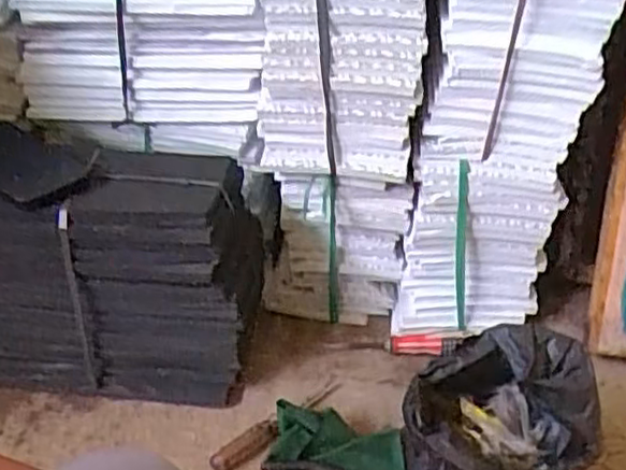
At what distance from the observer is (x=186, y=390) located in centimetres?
82.3

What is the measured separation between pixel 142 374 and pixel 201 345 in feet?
0.263

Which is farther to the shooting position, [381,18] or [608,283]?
[608,283]

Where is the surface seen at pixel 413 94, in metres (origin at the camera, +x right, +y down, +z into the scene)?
(0.099, -0.138, 0.743)

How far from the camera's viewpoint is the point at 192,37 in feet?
2.652

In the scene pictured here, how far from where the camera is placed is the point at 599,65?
70.6 centimetres

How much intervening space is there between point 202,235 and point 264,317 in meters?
0.224

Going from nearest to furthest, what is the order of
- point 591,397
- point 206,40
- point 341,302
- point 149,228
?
1. point 591,397
2. point 149,228
3. point 206,40
4. point 341,302

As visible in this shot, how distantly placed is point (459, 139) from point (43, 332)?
1.574ft

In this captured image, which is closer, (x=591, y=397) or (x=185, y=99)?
(x=591, y=397)

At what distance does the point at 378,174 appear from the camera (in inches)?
31.30

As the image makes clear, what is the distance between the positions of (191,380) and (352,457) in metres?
0.196

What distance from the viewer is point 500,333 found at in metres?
0.700

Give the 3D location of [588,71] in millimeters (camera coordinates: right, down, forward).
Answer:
(263, -155, 712)

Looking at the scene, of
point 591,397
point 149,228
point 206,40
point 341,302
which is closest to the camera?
point 591,397

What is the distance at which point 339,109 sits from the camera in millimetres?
760

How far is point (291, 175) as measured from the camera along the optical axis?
0.815 m

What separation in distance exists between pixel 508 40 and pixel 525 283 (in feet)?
0.981

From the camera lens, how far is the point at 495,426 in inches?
27.19

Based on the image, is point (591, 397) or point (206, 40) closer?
point (591, 397)

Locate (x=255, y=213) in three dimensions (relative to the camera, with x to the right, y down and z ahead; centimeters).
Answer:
(-6.6, -2.4, 86.8)

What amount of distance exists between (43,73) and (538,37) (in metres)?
0.522

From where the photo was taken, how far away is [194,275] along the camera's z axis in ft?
2.437
